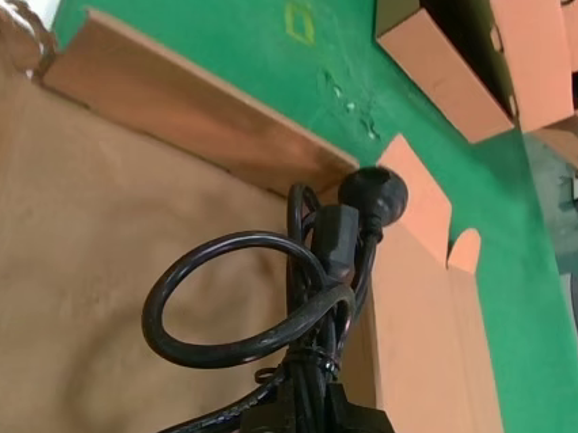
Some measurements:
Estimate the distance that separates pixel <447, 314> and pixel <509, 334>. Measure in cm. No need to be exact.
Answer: 11 cm
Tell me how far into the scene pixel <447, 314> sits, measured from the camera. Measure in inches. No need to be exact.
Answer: 17 in
